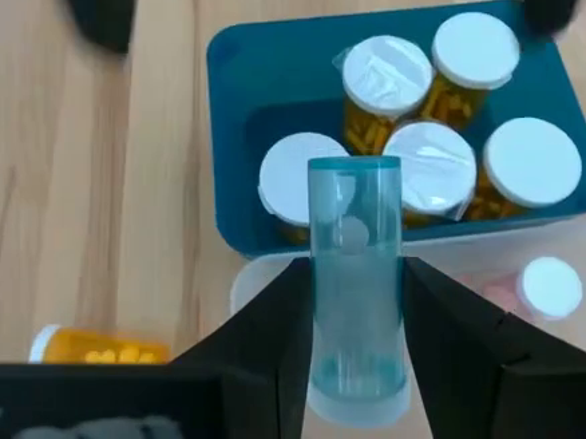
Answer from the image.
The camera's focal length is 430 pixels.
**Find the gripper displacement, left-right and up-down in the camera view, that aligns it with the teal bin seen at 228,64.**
Left 5.7 centimetres, up 4.2 centimetres.

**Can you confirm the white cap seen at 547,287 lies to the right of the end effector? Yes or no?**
Yes.

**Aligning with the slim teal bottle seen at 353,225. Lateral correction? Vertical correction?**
Left 0.1 centimetres, up 1.7 centimetres.

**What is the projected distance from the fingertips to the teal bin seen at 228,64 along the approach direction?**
15.2 centimetres.

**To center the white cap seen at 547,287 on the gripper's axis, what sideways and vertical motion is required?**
Right 9.3 centimetres, down 4.6 centimetres.

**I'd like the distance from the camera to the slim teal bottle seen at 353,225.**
9.6 centimetres.

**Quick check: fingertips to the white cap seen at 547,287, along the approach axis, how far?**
6.8 centimetres.

